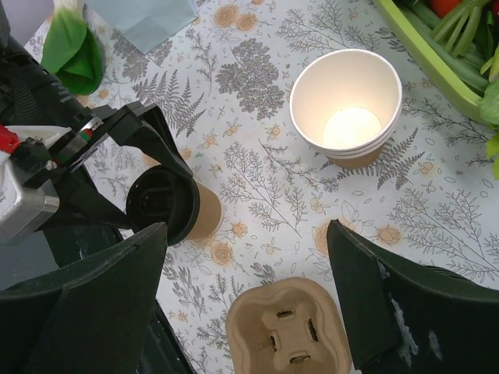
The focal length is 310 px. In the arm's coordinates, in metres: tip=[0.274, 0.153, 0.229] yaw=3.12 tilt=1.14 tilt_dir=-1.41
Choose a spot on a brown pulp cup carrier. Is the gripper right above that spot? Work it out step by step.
Brown pulp cup carrier: at (284, 326)
Where the gripper would land: (320, 249)
Offset right in the image ≈ -0.035 m
Offset up in the image ≈ -0.080 m
Image right, in the arm's axes = (cos(yaw), sin(yaw)) = (cos(3.12), sin(3.12)) = (-1.000, 0.022)
Image up, in the arm's axes = (-sin(yaw), cos(yaw)) = (-0.022, -1.000)
Move = offset right × image right + offset up × image up = -0.035 × (-1.000, 0.022) + (-0.080) × (-0.022, -1.000) = (0.037, 0.079) m
New position = tip + move = (0.274, 0.153) + (0.037, 0.079) = (0.311, 0.232) m
Distance to move = √(0.037² + 0.079²) = 0.087 m
Lined up (within 0.02 m)? 0.087 ≥ 0.02, so no
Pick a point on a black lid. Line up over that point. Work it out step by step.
Black lid: at (161, 196)
Where the gripper would land: (320, 249)
Offset right in the image ≈ -0.142 m
Offset up in the image ≈ 0.051 m
Image right, in the arm's axes = (cos(yaw), sin(yaw)) = (cos(3.12), sin(3.12)) = (-1.000, 0.022)
Image up, in the arm's axes = (-sin(yaw), cos(yaw)) = (-0.022, -1.000)
Move = offset right × image right + offset up × image up = -0.142 × (-1.000, 0.022) + 0.051 × (-0.022, -1.000) = (0.141, -0.054) m
New position = tip + move = (0.274, 0.153) + (0.141, -0.054) = (0.415, 0.099) m
Distance to move = √(0.141² + (-0.054)²) = 0.151 m
Already lined up (within 0.02 m)? 0.151 ≥ 0.02, so no
